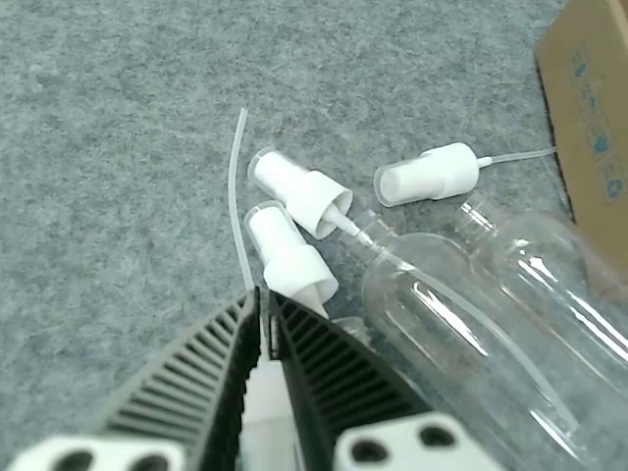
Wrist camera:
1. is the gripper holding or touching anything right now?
It's not clear from this view; its fingertips are close together near a thin white tube, but a grip can't be confirmed.
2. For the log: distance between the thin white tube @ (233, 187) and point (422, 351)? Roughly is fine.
4 inches
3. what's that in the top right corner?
Part of a brown cardboard box with blue printed markings.
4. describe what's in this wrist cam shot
A black ribbed gripper reaches over a grey felt-like surface with clear plastic bottles, white spray pump tops with thin tubes, and part of a cardboard box.
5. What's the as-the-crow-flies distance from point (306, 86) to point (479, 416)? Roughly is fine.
6 inches
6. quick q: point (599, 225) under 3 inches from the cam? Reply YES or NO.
NO
